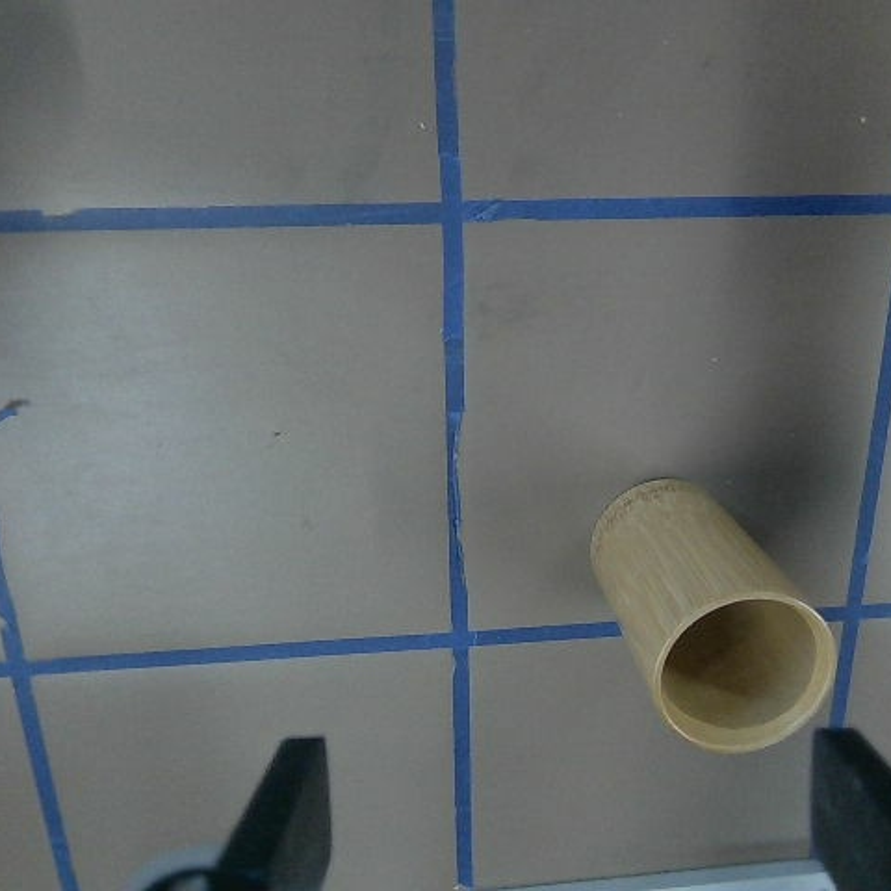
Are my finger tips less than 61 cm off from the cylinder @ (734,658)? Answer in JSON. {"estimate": true}
